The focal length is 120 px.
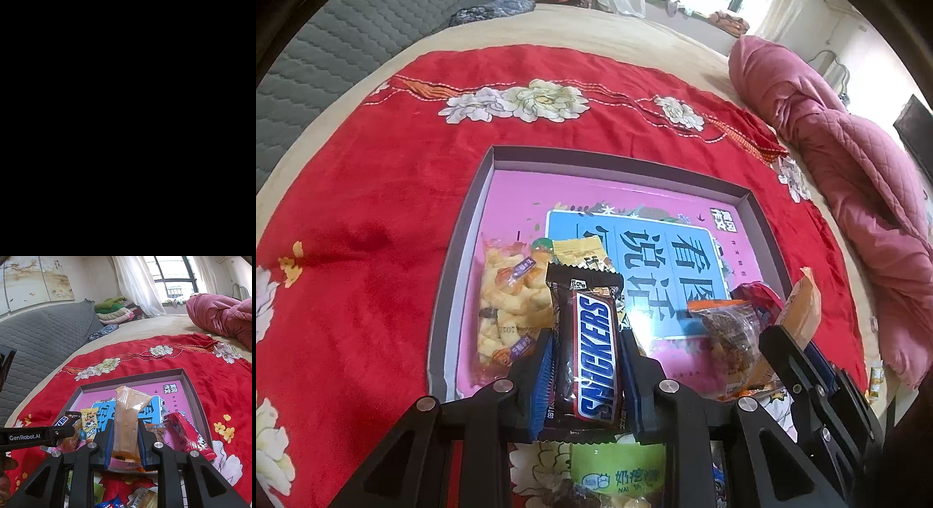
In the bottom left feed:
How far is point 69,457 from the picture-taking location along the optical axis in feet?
0.21

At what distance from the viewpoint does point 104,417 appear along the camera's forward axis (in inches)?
9.66

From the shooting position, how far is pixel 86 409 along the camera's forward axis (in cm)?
24.0

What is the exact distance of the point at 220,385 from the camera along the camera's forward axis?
0.687 ft

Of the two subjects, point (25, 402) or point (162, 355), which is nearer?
point (162, 355)

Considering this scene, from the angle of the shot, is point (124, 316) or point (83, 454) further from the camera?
point (124, 316)

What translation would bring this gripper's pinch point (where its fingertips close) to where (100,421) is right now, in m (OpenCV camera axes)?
(-0.054, 0.036, 0.113)

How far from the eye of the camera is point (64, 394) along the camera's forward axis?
38.1cm

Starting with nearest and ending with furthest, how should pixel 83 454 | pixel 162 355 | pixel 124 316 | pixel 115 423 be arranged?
pixel 83 454
pixel 115 423
pixel 162 355
pixel 124 316

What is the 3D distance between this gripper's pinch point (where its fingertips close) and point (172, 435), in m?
0.09

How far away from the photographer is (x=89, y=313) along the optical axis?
56.37 inches

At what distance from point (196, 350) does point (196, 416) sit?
305 millimetres

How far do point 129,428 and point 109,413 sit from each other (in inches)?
6.24

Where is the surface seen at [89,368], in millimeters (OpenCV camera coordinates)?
(-159, -62, 509)

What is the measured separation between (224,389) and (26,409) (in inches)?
25.32

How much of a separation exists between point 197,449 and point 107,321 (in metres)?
1.93

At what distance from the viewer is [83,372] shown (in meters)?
0.50

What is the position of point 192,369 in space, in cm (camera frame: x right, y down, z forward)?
(18.5, -3.8, 29.6)

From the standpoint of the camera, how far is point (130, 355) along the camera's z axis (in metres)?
0.48

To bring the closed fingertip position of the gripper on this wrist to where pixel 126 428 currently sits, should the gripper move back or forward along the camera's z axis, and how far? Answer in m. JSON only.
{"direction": "back", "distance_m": 0.023}

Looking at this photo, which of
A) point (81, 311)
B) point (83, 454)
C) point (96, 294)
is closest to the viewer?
point (83, 454)

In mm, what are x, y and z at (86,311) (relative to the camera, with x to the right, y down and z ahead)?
(-544, -987, 1366)

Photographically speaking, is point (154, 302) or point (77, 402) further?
point (154, 302)

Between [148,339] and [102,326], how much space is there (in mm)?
1331

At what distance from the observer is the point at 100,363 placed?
1.707 feet

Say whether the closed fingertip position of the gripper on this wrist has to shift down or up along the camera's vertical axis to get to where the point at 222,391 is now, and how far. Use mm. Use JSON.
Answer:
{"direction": "up", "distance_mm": 32}

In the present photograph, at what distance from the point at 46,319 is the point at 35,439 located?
3.590ft
